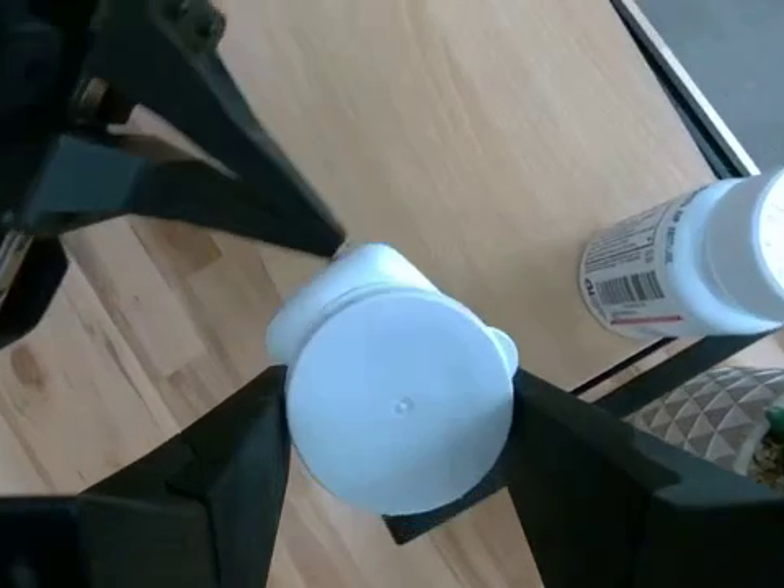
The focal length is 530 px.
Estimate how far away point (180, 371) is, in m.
0.362
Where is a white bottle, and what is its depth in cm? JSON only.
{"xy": [739, 263], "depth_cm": 14.0}
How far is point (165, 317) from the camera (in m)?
0.366
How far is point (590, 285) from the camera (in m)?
0.218
